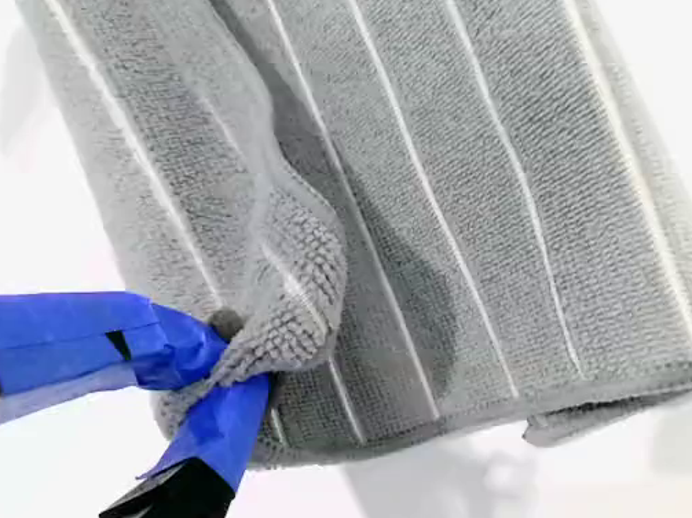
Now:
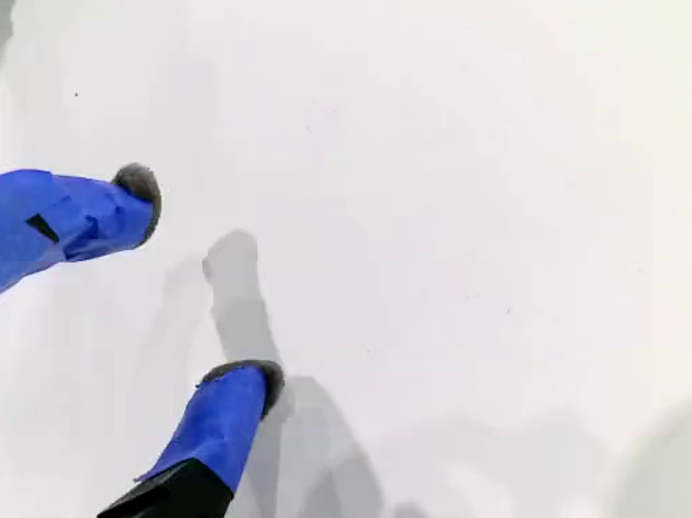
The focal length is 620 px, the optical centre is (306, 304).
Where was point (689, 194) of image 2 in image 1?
out of view
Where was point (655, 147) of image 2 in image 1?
out of view
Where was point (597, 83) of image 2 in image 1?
out of view
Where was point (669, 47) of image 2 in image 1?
out of view
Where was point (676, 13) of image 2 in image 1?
out of view
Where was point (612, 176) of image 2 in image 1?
out of view
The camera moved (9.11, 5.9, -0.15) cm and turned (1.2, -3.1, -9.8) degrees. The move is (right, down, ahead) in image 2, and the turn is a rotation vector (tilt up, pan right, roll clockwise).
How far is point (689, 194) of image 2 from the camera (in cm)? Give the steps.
Same point in image 1: out of view, so can't triangulate
Estimated depth ≈ 12.0 cm
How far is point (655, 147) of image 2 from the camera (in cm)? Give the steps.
Same point in image 1: out of view, so can't triangulate
Estimated depth ≈ 12.2 cm
